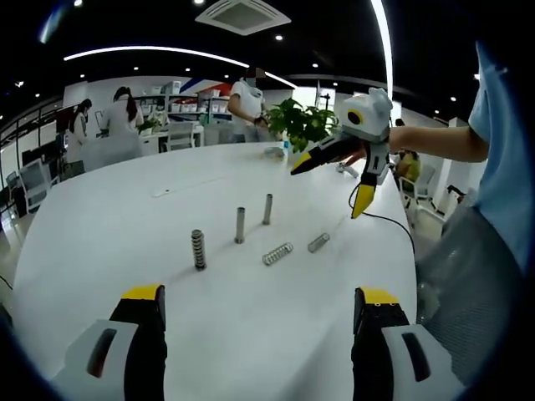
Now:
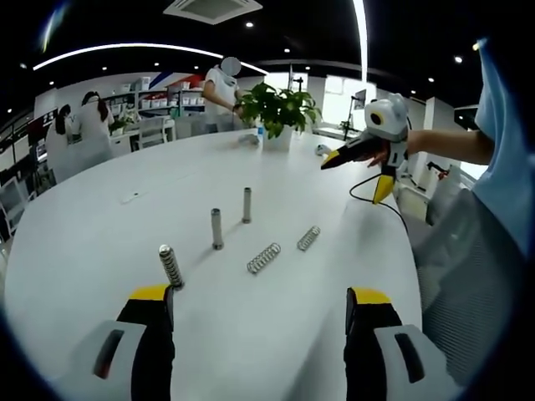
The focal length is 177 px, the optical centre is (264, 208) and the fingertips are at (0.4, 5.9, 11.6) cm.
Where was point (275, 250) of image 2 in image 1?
[288, 248]
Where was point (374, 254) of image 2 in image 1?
[379, 262]
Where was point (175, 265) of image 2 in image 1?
[203, 248]
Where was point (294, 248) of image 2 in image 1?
[305, 249]
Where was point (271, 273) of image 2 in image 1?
[283, 268]
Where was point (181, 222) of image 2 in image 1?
[208, 218]
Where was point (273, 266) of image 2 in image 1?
[285, 262]
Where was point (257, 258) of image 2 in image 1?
[271, 252]
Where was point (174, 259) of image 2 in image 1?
[202, 242]
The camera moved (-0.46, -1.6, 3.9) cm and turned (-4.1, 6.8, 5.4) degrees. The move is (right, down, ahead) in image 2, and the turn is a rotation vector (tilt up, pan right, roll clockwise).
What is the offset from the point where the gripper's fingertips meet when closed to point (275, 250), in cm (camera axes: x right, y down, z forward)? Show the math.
Match in image 1: (288, 248)
Lens distortion: small
With the camera's turn undone = (288, 248) rotated by (4.1, -6.8, -5.4) degrees = (270, 233)
Shift in y = 233 − 250 = -17 px
Pixels from centre = 233 − 208 = 25 px
Depth = (focal length × move down − pixels from centre × move ahead) ÷ shift = (177 × (-1.6) − 25 × 3.9) ÷ (-17) = (-283.2 − 97.5) ÷ (-17) = -380.7 ÷ (-17) = 22.4 cm
Right of the camera = (x − centre x) × depth ÷ focal length = (275 − 264) × 22.4 ÷ 177 = 1.4 cm
Down from the camera = (y − centre y) × depth ÷ focal length = (250 − 208) × 22.4 ÷ 177 = 5.3 cm
Offset = (right, down, depth) − fingertips = (1.4, 5.3, 22.4) − (0.4, 5.9, 11.6) = (1.0, -0.6, 10.8) cm
Between the fingers? no
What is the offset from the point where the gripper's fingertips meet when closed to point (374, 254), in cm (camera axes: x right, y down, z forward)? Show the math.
Match in image 1: (379, 262)
Lens distortion: too large to triangulate
Depth by eye ≈ 23.9 cm
Right of the camera ≈ 18.0 cm
Down from the camera ≈ 7.5 cm
Offset = (right, down, depth) − fingertips = (18.0, 7.5, 23.9) − (0.4, 5.9, 11.6) = (17.6, 1.6, 12.3) cm
Between the fingers? no
